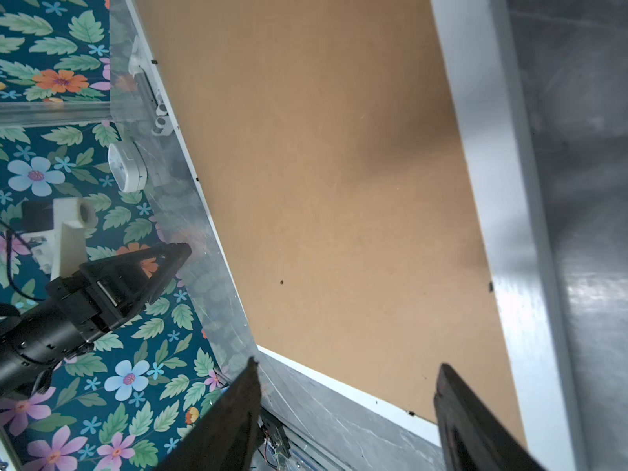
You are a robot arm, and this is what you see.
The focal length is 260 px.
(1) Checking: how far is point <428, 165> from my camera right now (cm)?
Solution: Roughly 11.7 centimeters from the viewpoint.
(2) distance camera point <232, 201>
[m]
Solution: Looks like 0.285 meters.
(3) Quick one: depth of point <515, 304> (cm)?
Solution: Point <515, 304> sits about 10.6 centimeters away.
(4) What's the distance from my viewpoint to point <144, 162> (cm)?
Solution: About 63.9 centimeters from the camera.
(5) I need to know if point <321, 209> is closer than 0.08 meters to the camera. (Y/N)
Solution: N
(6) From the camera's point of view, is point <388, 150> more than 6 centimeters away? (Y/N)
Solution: Y
